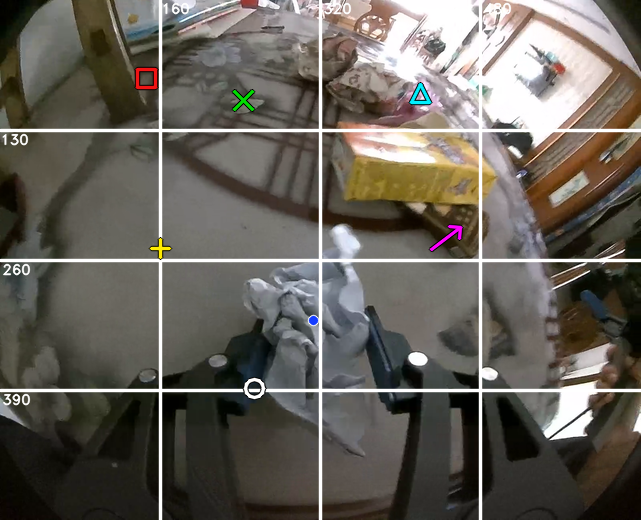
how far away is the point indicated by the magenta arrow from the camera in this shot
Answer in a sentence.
The point indicated by the magenta arrow sits about 18.8 centimeters away.
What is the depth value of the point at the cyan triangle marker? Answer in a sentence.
It's about 26.5 centimeters away.
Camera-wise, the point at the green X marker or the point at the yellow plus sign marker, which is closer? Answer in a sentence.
The point at the yellow plus sign marker sits closer.
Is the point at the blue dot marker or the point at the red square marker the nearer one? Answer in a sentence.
Pretty sure it's the point at the blue dot marker.
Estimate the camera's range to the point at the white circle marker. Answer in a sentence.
The depth is 7.5 centimeters.
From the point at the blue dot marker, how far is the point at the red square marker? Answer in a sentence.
It comes to 31.4 centimeters.
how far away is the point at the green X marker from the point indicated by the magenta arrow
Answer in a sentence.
They're about 23.6 centimeters apart.
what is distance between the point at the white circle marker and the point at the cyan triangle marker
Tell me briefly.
Best guess: 36.2 centimeters.
